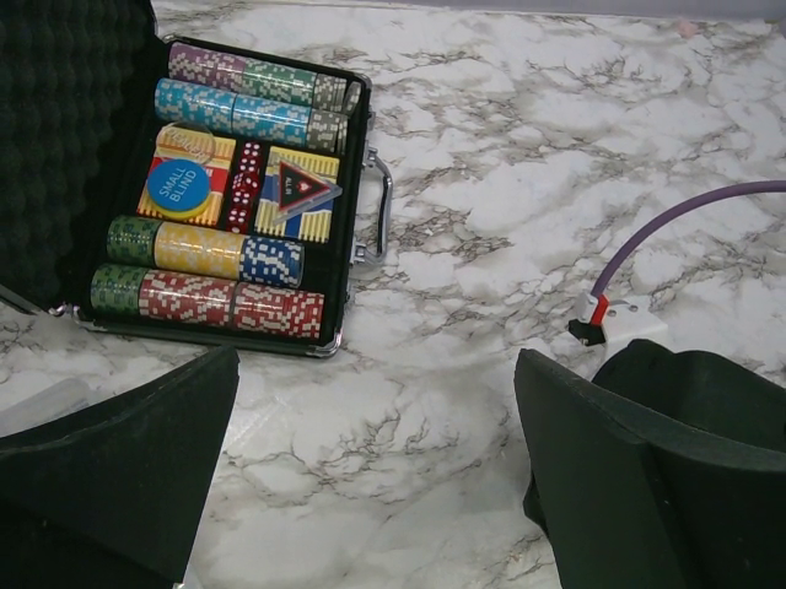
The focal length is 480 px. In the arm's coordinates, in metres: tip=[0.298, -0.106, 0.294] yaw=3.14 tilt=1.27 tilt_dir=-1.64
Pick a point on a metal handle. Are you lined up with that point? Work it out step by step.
Metal handle: pixel (361, 254)
Spot straight below the gripper: (318, 444)
Offset right in the image ≈ 0.028 m
Offset up in the image ≈ 0.163 m
Image right, in the arm's axes = (cos(yaw), sin(yaw)) = (cos(3.14), sin(3.14)) = (-1.000, 0.002)
Image up, in the arm's axes = (-sin(yaw), cos(yaw)) = (-0.002, -1.000)
Move = offset right × image right + offset up × image up = 0.028 × (-1.000, 0.002) + 0.163 × (-0.002, -1.000) = (-0.028, -0.163) m
Goal = tip + move = (0.298, -0.106) + (-0.028, -0.163) = (0.270, -0.269) m
Length of the move = √((-0.028)² + (-0.163)²) = 0.165 m
Lined up (within 0.02 m)? 0.165 ≥ 0.02, so no
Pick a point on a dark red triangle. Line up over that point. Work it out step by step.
Dark red triangle: pixel (299, 187)
Spot straight below the gripper: (318, 444)
Offset right in the image ≈ -0.032 m
Offset up in the image ≈ 0.220 m
Image right, in the arm's axes = (cos(yaw), sin(yaw)) = (cos(3.14), sin(3.14)) = (-1.000, 0.002)
Image up, in the arm's axes = (-sin(yaw), cos(yaw)) = (-0.002, -1.000)
Move = offset right × image right + offset up × image up = -0.032 × (-1.000, 0.002) + 0.220 × (-0.002, -1.000) = (0.032, -0.220) m
Goal = tip + move = (0.298, -0.106) + (0.032, -0.220) = (0.330, -0.326) m
Length of the move = √(0.032² + (-0.220)²) = 0.222 m
Lined up already (within 0.02 m)? 0.222 ≥ 0.02, so no
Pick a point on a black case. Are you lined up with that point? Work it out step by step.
Black case: pixel (82, 64)
Spot straight below the gripper: (318, 444)
Offset right in the image ≈ -0.197 m
Offset up in the image ≈ 0.262 m
Image right, in the arm's axes = (cos(yaw), sin(yaw)) = (cos(3.14), sin(3.14)) = (-1.000, 0.002)
Image up, in the arm's axes = (-sin(yaw), cos(yaw)) = (-0.002, -1.000)
Move = offset right × image right + offset up × image up = -0.197 × (-1.000, 0.002) + 0.262 × (-0.002, -1.000) = (0.196, -0.262) m
Goal = tip + move = (0.298, -0.106) + (0.196, -0.262) = (0.494, -0.368) m
Length of the move = √(0.196² + (-0.262)²) = 0.327 m
Lined up (within 0.02 m)? 0.327 ≥ 0.02, so no
